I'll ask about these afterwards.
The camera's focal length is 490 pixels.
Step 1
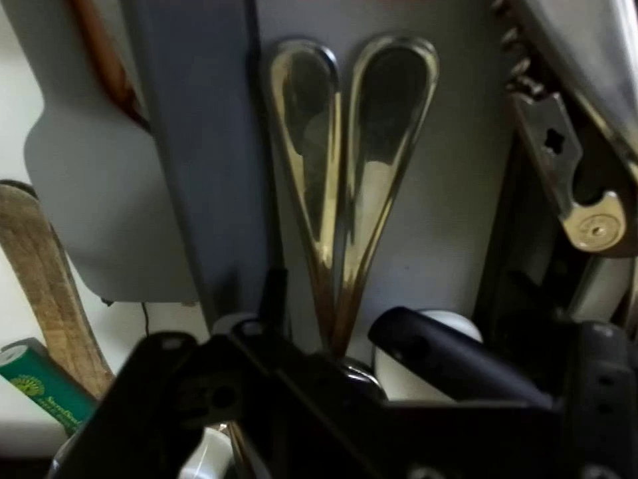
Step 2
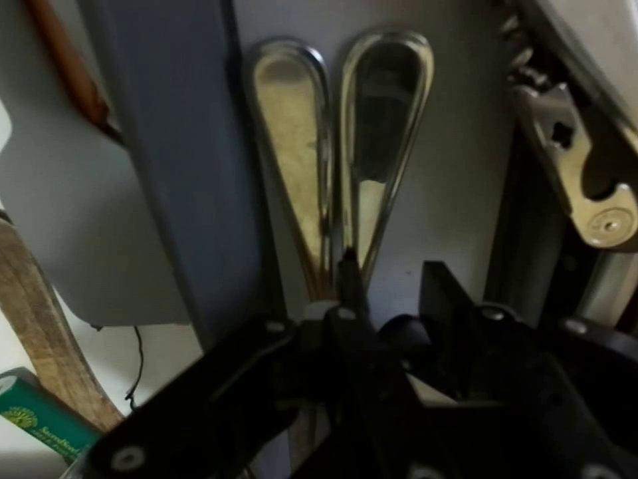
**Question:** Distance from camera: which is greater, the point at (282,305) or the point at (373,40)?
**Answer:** point at (282,305)

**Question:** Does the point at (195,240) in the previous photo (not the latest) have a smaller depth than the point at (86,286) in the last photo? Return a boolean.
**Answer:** True

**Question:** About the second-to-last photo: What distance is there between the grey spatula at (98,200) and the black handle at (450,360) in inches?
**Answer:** 5.8

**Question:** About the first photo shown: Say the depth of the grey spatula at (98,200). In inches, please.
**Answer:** 6.9

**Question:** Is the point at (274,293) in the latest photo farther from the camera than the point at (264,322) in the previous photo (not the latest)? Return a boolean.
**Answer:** True

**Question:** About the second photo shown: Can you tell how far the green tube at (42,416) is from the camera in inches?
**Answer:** 9.3

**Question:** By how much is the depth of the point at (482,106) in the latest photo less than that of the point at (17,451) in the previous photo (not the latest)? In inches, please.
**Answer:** 6.5

